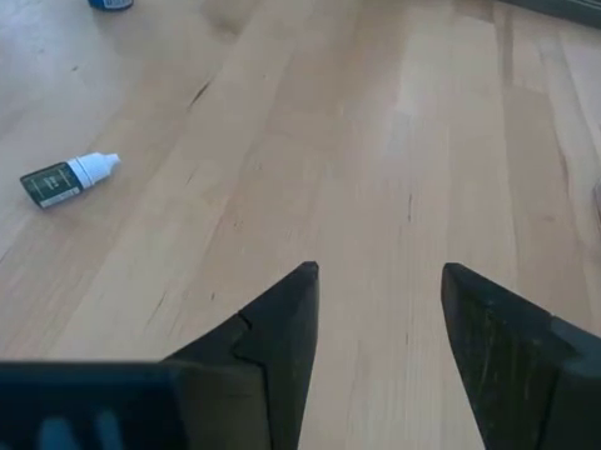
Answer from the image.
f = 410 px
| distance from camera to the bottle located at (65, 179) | 8.5 inches |
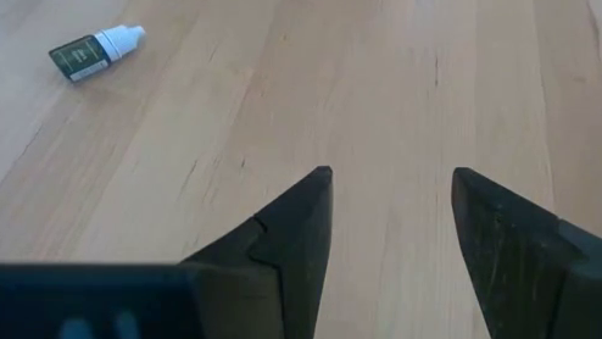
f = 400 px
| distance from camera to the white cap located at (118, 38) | 8.6 inches |
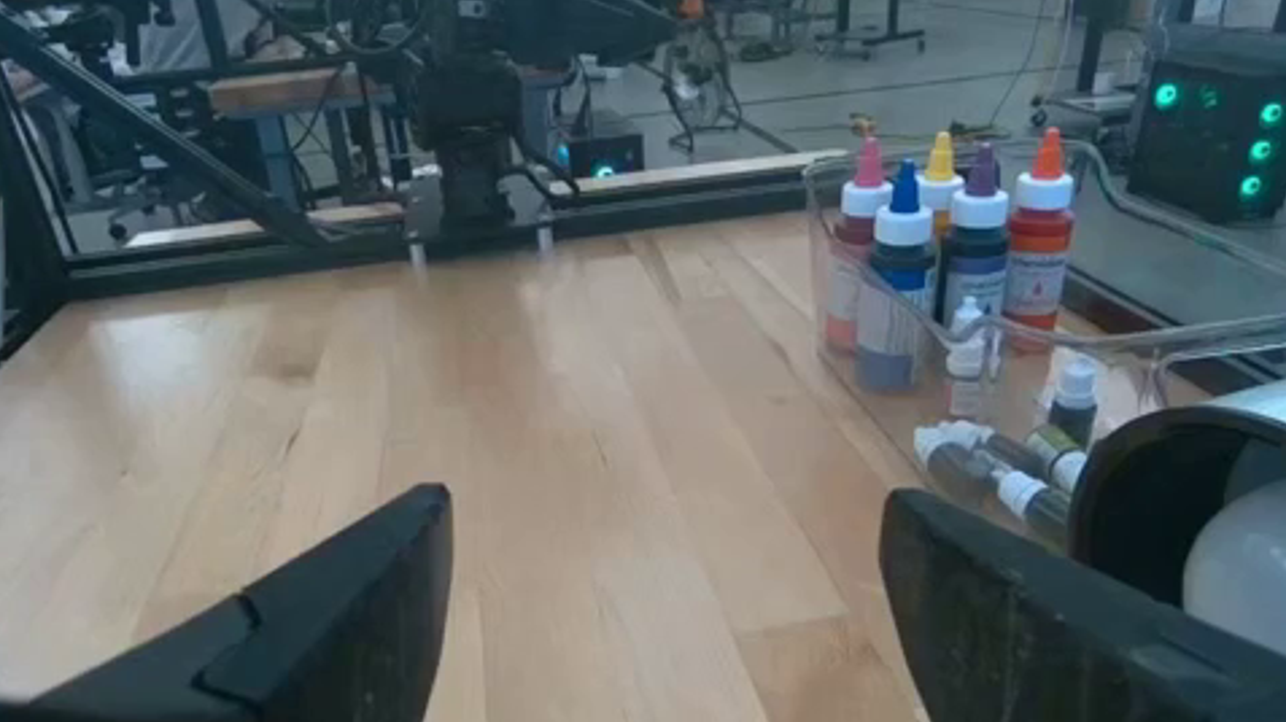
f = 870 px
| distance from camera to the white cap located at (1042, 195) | 17.6 inches |
